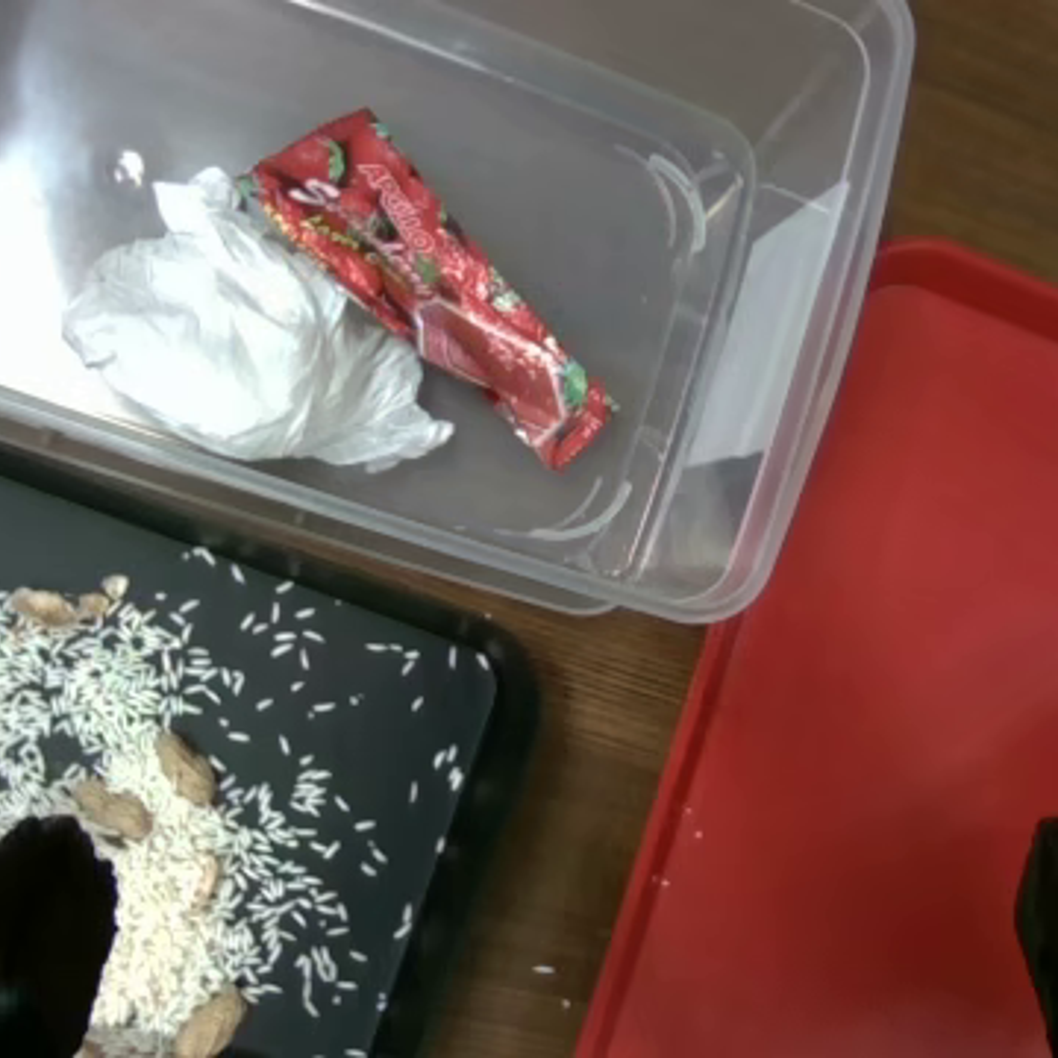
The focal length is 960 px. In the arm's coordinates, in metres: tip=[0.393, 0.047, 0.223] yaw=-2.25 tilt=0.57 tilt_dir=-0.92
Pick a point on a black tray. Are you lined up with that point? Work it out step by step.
Black tray: at (462, 692)
Going straight down, the gripper lands at: (456, 695)
Error right in the picture ≈ 0.002 m
Error up in the picture ≈ 0.000 m
Picture right, in the arm's axes = (cos(yaw), sin(yaw)) = (cos(-2.25), sin(-2.25)) = (-0.628, -0.778)
Picture up, in the arm's axes = (-sin(yaw), cos(yaw)) = (0.778, -0.628)
Move = error right × picture right + error up × picture up = 0.002 × (-0.628, -0.778) + 0.000 × (0.778, -0.628) = (-0.001, -0.002) m
Target = tip + move = (0.393, 0.047) + (-0.001, -0.002) = (0.392, 0.045) m
Length of the move = √((-0.001)² + (-0.002)²) = 0.002 m
Lined up (within 0.02 m)? 0.002 < 0.02, so yes
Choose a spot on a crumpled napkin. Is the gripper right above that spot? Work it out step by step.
Crumpled napkin: at (260, 351)
Going straight down, the gripper lands at: (456, 695)
Error right in the picture ≈ -0.062 m
Error up in the picture ≈ 0.103 m
Picture right, in the arm's axes = (cos(yaw), sin(yaw)) = (cos(-2.25), sin(-2.25)) = (-0.628, -0.778)
Picture up, in the arm's axes = (-sin(yaw), cos(yaw)) = (0.778, -0.628)
Move = error right × picture right + error up × picture up = -0.062 × (-0.628, -0.778) + 0.103 × (0.778, -0.628) = (0.119, -0.016) m
Target = tip + move = (0.393, 0.047) + (0.119, -0.016) = (0.512, 0.031) m
Length of the move = √(0.119² + (-0.016)²) = 0.120 m
Lined up (within 0.02 m)? 0.120 ≥ 0.02, so no
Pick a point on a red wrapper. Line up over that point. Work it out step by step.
Red wrapper: at (433, 280)
Going straight down, the gripper lands at: (456, 695)
Error right in the picture ≈ -0.012 m
Error up in the picture ≈ 0.136 m
Picture right, in the arm's axes = (cos(yaw), sin(yaw)) = (cos(-2.25), sin(-2.25)) = (-0.628, -0.778)
Picture up, in the arm's axes = (-sin(yaw), cos(yaw)) = (0.778, -0.628)
Move = error right × picture right + error up × picture up = -0.012 × (-0.628, -0.778) + 0.136 × (0.778, -0.628) = (0.113, -0.076) m
Target = tip + move = (0.393, 0.047) + (0.113, -0.076) = (0.506, -0.029) m
Length of the move = √(0.113² + (-0.076)²) = 0.136 m
Lined up before moving (within 0.02 m)? 0.136 ≥ 0.02, so no
